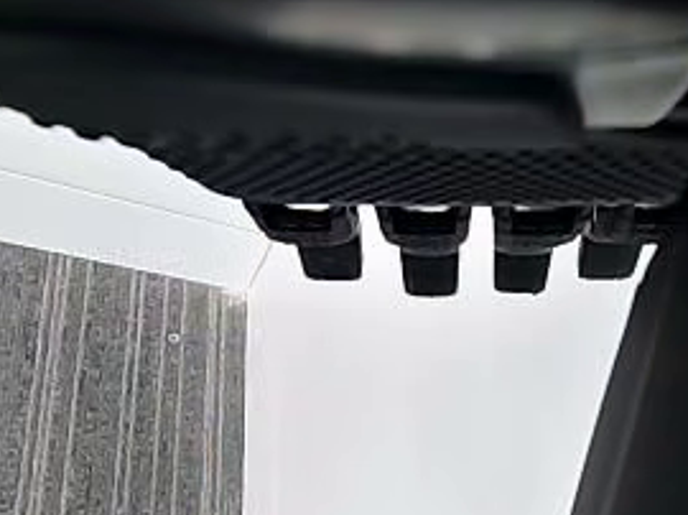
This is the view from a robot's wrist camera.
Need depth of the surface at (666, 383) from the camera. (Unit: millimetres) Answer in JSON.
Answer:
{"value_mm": 47}
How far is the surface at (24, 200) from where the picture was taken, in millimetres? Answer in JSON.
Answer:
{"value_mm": 714}
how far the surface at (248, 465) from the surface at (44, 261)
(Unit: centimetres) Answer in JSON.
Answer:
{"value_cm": 27.1}
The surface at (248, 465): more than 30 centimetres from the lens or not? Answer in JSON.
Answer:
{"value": true}
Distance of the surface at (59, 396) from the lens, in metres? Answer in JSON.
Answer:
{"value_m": 0.707}
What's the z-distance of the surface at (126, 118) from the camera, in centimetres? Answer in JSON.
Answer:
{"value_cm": 6.3}
